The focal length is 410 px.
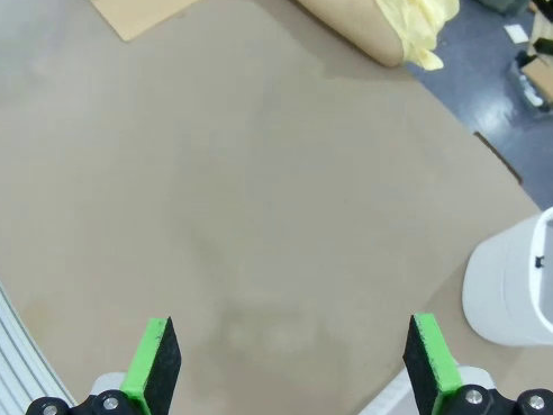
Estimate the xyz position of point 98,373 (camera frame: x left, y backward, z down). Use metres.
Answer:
(0.197, -0.395, 0.181)

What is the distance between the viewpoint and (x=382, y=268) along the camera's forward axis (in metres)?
0.45

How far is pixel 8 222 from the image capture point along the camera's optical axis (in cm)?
43.7

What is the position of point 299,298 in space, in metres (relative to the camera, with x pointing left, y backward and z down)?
(-0.024, -0.435, 0.098)

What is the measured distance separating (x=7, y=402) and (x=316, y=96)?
653 mm

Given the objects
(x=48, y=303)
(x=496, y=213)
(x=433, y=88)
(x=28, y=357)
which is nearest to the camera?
(x=48, y=303)

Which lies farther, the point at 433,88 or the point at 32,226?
the point at 433,88

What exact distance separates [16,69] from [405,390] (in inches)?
25.81

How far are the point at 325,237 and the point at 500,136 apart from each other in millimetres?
1513

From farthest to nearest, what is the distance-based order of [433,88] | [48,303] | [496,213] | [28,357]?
[433,88], [28,357], [496,213], [48,303]

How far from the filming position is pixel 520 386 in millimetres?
412

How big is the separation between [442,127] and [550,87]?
151.1 centimetres

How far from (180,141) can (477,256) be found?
0.38 m

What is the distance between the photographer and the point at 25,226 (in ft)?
1.43

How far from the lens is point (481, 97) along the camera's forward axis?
165.4 cm

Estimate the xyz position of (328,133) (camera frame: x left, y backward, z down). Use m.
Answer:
(-0.064, -0.497, -0.092)

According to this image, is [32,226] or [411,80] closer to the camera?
[32,226]

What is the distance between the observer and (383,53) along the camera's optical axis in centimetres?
50.6

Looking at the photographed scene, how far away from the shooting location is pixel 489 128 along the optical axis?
63.24 inches

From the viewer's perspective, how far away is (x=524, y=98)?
1613mm

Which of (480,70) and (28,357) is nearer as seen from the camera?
(28,357)

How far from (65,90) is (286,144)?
0.31 metres

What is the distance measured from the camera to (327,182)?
1.564 feet
